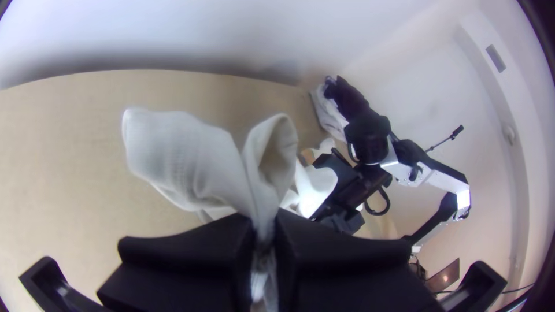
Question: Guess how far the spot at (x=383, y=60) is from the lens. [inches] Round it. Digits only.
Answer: 41

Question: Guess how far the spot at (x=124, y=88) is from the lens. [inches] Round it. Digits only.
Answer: 10

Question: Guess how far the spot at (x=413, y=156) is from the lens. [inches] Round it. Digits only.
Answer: 10

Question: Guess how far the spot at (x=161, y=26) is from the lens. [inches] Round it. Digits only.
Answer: 15

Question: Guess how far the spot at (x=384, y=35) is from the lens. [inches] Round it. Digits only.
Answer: 31

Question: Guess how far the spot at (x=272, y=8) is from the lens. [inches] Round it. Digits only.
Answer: 19

